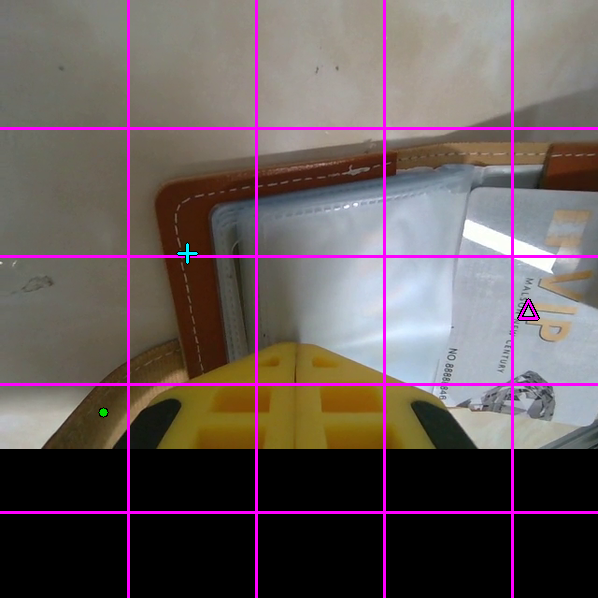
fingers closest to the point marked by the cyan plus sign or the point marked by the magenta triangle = the point marked by the cyan plus sign
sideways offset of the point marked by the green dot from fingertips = left: 41 millimetres
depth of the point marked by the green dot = 78 millimetres
